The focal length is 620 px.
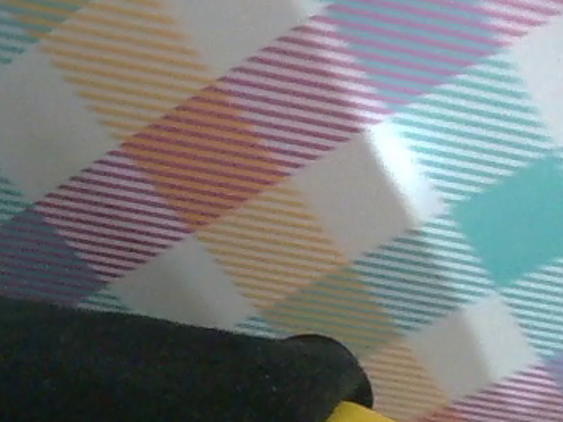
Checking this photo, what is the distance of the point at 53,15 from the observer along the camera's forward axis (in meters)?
0.415

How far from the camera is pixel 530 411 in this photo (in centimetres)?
55.5

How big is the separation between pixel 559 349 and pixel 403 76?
27.7cm

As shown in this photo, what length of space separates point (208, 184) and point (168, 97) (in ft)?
0.232

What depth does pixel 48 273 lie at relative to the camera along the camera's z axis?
50.8 cm

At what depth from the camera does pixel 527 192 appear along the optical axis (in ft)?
1.505

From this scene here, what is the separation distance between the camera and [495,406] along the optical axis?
55.4 cm

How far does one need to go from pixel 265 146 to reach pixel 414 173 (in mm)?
111

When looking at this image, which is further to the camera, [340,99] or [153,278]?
[153,278]

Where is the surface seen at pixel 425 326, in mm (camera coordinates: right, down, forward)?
(121, 96, 517)

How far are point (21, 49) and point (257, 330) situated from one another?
0.922 feet

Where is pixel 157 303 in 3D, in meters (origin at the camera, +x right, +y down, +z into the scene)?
(-0.102, 0.076, 0.518)

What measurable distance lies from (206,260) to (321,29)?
200 mm

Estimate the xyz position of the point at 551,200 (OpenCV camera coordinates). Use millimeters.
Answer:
(203, -8, 461)

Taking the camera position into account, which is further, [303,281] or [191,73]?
[303,281]

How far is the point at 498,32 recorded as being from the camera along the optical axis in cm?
40.7

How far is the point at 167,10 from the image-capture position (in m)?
0.411

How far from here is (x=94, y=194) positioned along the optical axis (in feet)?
1.557

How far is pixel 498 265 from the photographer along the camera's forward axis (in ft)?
1.600

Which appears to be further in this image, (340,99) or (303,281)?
(303,281)

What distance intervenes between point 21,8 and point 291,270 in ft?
0.882
